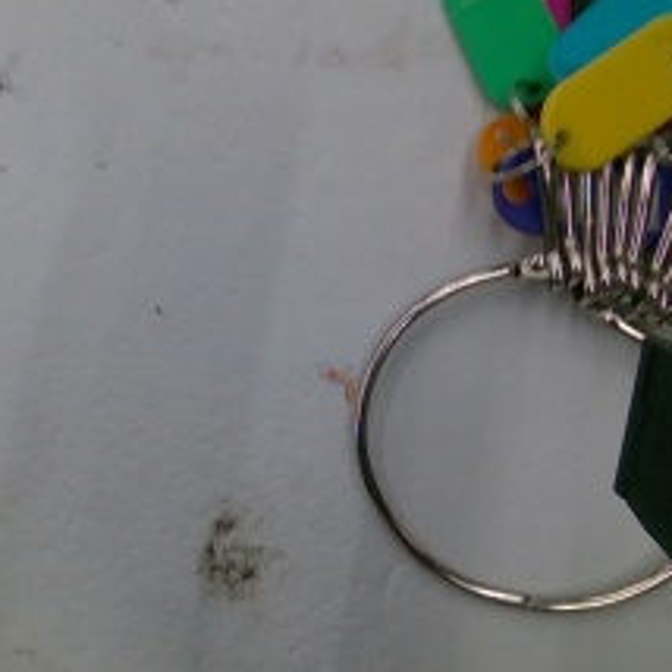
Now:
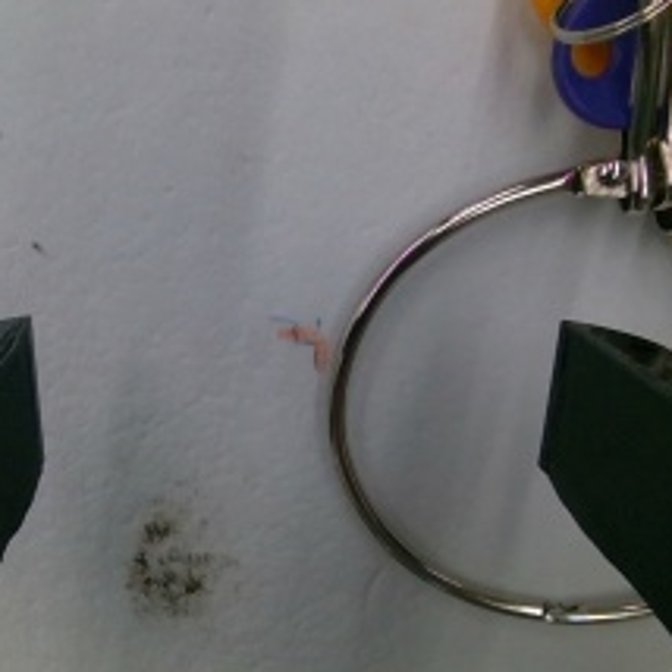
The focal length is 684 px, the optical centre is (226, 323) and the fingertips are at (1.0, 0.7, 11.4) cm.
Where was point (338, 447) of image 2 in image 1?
[362, 461]
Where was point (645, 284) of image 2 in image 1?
[577, 345]
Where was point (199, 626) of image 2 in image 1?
[251, 610]
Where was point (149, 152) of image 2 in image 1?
[238, 251]
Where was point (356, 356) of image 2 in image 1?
[373, 392]
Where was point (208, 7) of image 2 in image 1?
[281, 166]
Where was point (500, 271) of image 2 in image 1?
[475, 332]
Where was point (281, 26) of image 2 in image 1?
[326, 178]
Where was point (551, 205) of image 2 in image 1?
[506, 288]
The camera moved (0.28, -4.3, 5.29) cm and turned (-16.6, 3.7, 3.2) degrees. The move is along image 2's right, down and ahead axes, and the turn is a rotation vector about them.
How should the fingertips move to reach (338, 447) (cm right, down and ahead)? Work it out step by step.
Same point in image 1: (362, 461)
Lens distortion: small
Corrected for the turn = (362, 461) rotated by (16.6, -3.7, -3.2) degrees = (317, 254)
Disparity in y = 254 − 447 = -193 px
Pixels from centre = 254 − 323 = -69 px
Depth = (focal length × move down − pixels from centre × move ahead) ÷ disparity = (684 × (-4.3) − (-69) × 5.29) ÷ (-193) = (-2941.2 − (-365.01)) ÷ (-193) = -2576.19 ÷ (-193) = 13.3 cm
Right of the camera = (x − centre x) × depth ÷ focal length = (338 − 226) × 13.3 ÷ 684 = 2.2 cm
Down from the camera = (y − centre y) × depth ÷ focal length = (447 − 323) × 13.3 ÷ 684 = 2.4 cm
From the fingertips = (right, down, depth) − fingertips = (2.2, 2.4, 13.3) − (1.0, 0.7, 11.4) = (1.2, 1.7, 1.9) cm
Is that point where the fingertips would close? no
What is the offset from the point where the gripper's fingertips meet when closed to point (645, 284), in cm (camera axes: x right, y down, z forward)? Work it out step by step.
Same point in image 1: (577, 345)
Lens distortion: small
Corrected for the turn = (577, 345) rotated by (16.6, -3.7, -3.2) degrees = (530, 126)
Disparity in y = 126 − 284 = -158 px
Pixels from centre = 126 − 323 = -197 px
Depth = (focal length × move down − pixels from centre × move ahead) ÷ disparity = (684 × (-4.3) − (-197) × 5.29) ÷ (-158) = (-2941.2 − (-1042.13)) ÷ (-158) = -1899.07 ÷ (-158) = 12.0 cm
Right of the camera = (x − centre x) × depth ÷ focal length = (645 − 226) × 12.0 ÷ 684 = 7.4 cm
Down from the camera = (y − centre y) × depth ÷ focal length = (284 − 323) × 12.0 ÷ 684 = -0.7 cm
From the fingertips = (right, down, depth) − fingertips = (7.4, -0.7, 12.0) − (1.0, 0.7, 11.4) = (6.4, -1.4, 0.6) cm
Is that point where the fingertips would close? no
